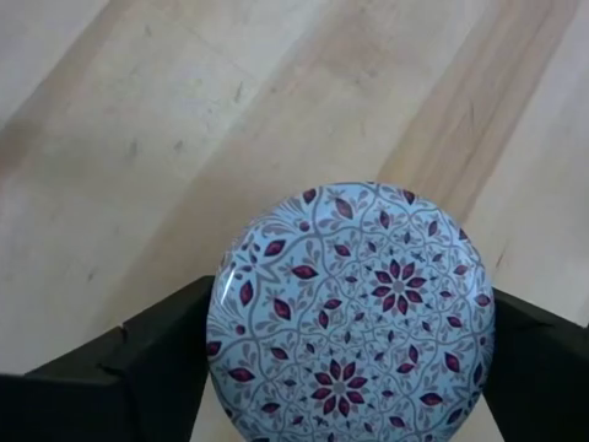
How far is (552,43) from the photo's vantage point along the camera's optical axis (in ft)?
0.483

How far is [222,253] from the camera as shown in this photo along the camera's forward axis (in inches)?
4.53

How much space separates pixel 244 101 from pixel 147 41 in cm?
3.1

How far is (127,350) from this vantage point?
0.215ft

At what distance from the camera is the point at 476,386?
8.1cm

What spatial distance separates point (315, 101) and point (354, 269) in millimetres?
64

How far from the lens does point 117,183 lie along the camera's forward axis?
0.108m

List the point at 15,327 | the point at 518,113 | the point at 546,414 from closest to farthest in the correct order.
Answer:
the point at 546,414
the point at 15,327
the point at 518,113

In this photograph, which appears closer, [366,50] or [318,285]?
[318,285]

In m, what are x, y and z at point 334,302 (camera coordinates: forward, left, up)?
(0.079, -0.008, -0.016)

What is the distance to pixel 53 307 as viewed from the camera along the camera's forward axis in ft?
0.340

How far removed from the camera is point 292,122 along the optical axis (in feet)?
0.397

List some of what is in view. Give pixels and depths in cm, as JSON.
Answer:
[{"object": "round wall", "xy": [221, 325], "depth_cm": 7.9}]

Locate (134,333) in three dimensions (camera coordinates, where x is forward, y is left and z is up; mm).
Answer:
(72, 29, -20)

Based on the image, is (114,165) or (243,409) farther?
(114,165)

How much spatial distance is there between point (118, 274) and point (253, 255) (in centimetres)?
4.9

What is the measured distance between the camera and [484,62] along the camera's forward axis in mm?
139

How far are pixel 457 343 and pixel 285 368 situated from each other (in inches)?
1.40
